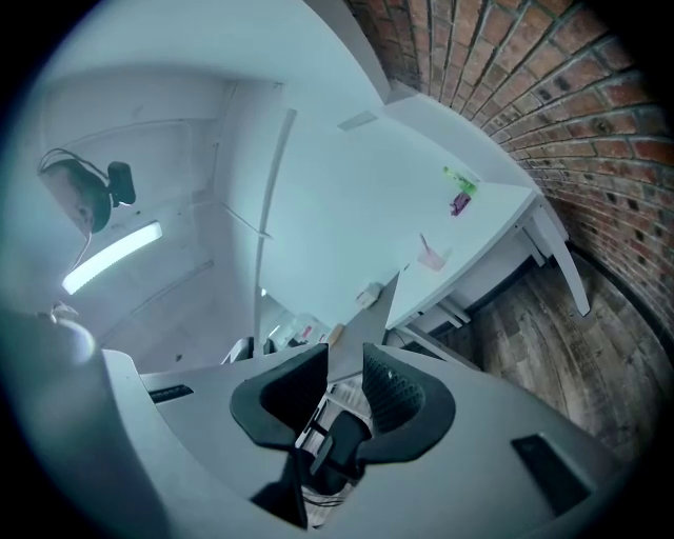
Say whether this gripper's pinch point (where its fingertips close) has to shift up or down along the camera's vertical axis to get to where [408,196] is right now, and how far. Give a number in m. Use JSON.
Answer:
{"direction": "up", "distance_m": 0.490}

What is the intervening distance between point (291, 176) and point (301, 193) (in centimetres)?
16.9

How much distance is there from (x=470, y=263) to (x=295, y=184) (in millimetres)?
1251

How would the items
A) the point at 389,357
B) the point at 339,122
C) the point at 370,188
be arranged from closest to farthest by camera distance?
the point at 389,357, the point at 339,122, the point at 370,188

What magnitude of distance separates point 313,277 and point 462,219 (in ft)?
4.238

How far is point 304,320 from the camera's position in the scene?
1.740m

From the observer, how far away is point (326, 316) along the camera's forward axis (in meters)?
1.745

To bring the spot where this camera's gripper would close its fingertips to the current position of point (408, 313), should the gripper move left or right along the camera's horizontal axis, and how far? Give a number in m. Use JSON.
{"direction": "right", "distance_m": 0.273}

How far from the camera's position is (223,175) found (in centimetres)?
134.8

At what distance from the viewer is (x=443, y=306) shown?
3.594 feet

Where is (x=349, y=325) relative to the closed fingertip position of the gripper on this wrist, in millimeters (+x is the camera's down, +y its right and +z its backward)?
(503, 67, -1367)

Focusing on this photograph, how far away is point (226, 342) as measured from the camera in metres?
3.468

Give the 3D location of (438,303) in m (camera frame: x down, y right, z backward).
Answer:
(0.274, 0.741, -1.102)

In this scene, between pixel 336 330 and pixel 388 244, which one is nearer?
pixel 388 244

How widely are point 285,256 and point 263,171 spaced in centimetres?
83.0

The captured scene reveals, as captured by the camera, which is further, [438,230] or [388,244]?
[388,244]

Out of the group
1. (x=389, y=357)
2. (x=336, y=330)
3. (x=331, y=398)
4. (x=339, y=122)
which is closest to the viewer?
(x=389, y=357)

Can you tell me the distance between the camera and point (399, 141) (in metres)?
0.736

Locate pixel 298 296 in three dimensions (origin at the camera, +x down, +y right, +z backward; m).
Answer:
(0.328, -0.518, -1.793)

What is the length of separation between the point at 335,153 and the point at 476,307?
1517mm

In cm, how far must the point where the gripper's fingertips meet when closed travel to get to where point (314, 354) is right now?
2.0

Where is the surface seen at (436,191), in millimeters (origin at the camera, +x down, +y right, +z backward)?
(-447, 540, -783)

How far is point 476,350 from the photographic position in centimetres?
80.0

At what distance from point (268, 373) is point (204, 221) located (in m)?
2.728

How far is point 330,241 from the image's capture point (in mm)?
1260

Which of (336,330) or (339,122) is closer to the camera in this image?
(339,122)

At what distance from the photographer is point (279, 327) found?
3538mm
